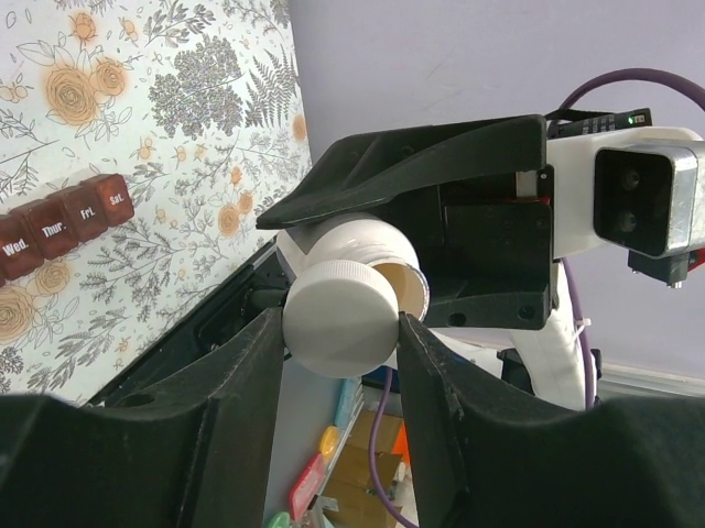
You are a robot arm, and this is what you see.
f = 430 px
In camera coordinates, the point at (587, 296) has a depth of 70 centimeters.
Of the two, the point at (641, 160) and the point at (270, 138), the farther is the point at (270, 138).
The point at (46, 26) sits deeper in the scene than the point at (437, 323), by 10 centimeters.
